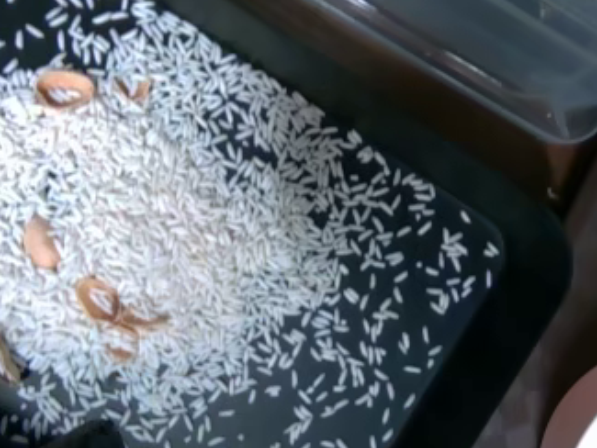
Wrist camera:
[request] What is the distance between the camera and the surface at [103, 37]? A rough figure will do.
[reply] About 231 millimetres
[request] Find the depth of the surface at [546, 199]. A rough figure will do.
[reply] About 234 millimetres
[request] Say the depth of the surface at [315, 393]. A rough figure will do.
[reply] About 238 millimetres
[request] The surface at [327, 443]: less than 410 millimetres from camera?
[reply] Yes
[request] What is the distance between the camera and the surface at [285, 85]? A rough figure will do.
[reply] About 231 millimetres
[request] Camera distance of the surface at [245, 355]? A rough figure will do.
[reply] About 236 millimetres
